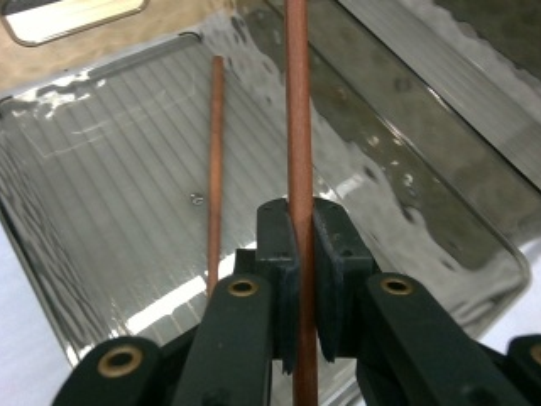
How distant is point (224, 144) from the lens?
23.9 centimetres

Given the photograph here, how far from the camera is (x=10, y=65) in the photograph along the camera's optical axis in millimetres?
226

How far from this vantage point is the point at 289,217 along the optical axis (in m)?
0.099

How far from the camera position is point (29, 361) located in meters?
0.171

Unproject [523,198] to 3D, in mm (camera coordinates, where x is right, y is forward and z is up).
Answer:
(115, 167, 2)

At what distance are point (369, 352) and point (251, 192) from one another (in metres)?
0.161

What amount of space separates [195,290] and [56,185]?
10.4 centimetres

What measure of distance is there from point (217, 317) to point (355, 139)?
0.491 feet

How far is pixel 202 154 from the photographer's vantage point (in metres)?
0.233

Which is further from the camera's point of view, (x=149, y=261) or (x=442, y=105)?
(x=149, y=261)

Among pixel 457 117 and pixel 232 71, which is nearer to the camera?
pixel 457 117

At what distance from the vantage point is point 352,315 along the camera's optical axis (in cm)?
7.7

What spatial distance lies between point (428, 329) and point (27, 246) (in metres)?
0.132

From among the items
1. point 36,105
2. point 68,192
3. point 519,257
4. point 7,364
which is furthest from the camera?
point 36,105

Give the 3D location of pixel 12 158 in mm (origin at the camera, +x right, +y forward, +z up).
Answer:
(-148, 208, 26)

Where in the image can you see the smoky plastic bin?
(36, 93)

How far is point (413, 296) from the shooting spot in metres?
0.068

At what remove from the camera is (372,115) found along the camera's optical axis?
6.88 inches
